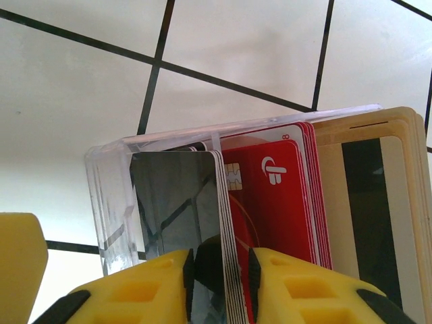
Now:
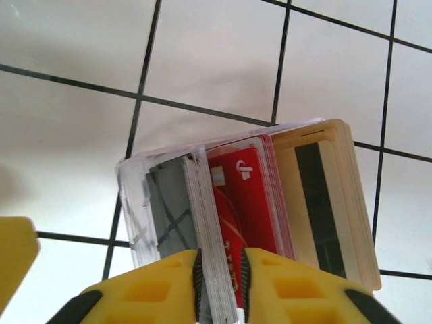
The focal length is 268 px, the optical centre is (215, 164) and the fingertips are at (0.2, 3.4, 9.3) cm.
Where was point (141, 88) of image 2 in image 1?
[159, 50]
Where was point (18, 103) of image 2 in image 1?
out of view
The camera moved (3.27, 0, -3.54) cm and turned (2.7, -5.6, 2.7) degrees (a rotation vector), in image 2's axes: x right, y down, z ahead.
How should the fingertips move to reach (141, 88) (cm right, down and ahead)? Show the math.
Match in image 1: (159, 50)
Lens distortion: small
With the camera's turn undone = (159, 50) rotated by (-2.7, 5.6, -2.7) degrees = (182, 68)
Parallax in x = 182 - 141 = 41 px
Pixels from centre = 182 - 215 = -33 px
Depth = (focal length * move right - pixels from centre * move ahead) / parallax = (268 * 3.27 - (-33) * (-3.54)) / 41 = (876.36 - 116.82) / 41 = 759.54 / 41 = 18.5 cm
Right of the camera = (x - centre x) * depth / focal length = (141 - 215) * 18.5 / 268 = -5.1 cm
Down from the camera = (y - centre y) * depth / focal length = (88 - 164) * 18.5 / 268 = -5.2 cm
From the fingertips = (right, down, depth) - fingertips = (-5.1, -5.2, 18.5) - (0.2, 3.4, 9.3) = (-5.3, -8.6, 9.2) cm
Between the fingers? no
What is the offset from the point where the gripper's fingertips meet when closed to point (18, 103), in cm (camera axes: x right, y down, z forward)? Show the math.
Match in image 1: out of view, so can't triangulate
Depth ≈ 16.9 cm
Right of the camera ≈ -12.6 cm
Down from the camera ≈ -3.9 cm
From the fingertips = (right, down, depth) - fingertips = (-12.6, -3.9, 16.9) - (0.2, 3.4, 9.3) = (-12.8, -7.3, 7.6) cm
Between the fingers? no
